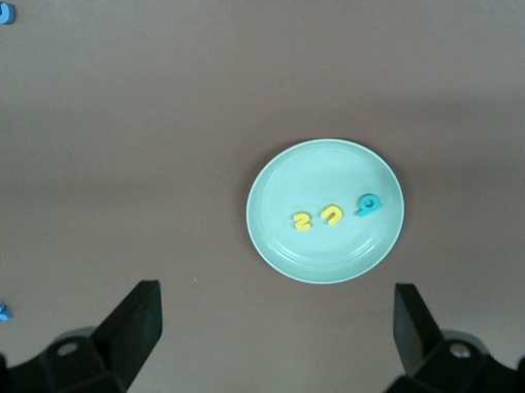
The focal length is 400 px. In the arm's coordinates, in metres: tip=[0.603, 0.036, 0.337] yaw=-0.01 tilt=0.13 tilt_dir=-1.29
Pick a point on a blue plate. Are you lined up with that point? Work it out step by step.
Blue plate: pixel (324, 209)
Going straight down, the gripper lands at: (285, 129)
Gap right in the picture ≈ 0.047 m
Gap up in the picture ≈ -0.107 m
Picture right, in the arm's axes = (cos(yaw), sin(yaw)) = (cos(-0.01), sin(-0.01)) = (1.000, -0.010)
Picture up, in the arm's axes = (-sin(yaw), cos(yaw)) = (0.010, 1.000)
Move = gap right * picture right + gap up * picture up = 0.047 * (1.000, -0.010) + (-0.107) * (0.010, 1.000) = (0.046, -0.107) m
New position = tip + move = (0.603, 0.036) + (0.046, -0.107) = (0.649, -0.071) m
Distance to move = sqrt(0.046^2 + (-0.107)^2) = 0.116 m
Lined up (within 0.02 m)? 0.116 >= 0.02, so no
